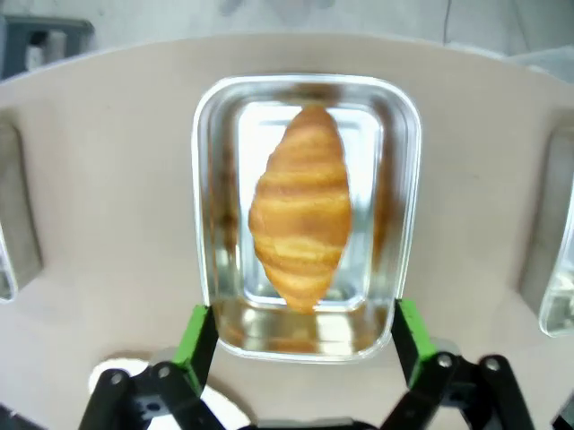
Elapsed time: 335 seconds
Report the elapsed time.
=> 335 seconds
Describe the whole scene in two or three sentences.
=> A golden-brown croissant lies in a shiny rectangular metal pan on a beige surface with a curved edge. Parts of other metal containers show at the left and right edges. Two black gripper fingers with green parts reach in from the bottom, near the pan's lower corners.
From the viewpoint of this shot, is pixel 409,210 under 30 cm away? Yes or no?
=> Yes
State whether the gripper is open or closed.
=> Open, fingers wide apart
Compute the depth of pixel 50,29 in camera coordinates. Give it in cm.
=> 77.4
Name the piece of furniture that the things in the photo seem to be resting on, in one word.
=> Table
